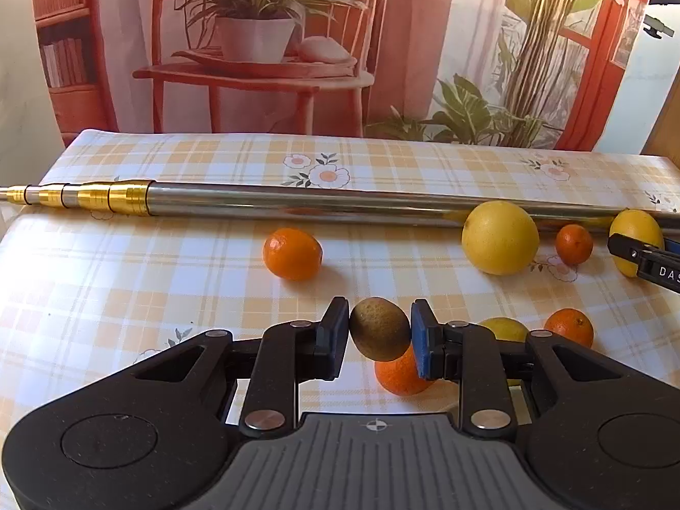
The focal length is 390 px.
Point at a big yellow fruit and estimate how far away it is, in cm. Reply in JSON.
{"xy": [499, 236], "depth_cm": 26.0}
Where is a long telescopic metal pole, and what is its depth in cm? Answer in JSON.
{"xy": [141, 199], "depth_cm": 26.9}
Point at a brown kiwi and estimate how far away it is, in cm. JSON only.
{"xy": [379, 326], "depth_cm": 13.6}
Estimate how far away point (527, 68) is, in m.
0.634
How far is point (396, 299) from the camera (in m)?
0.262
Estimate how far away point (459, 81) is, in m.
0.661
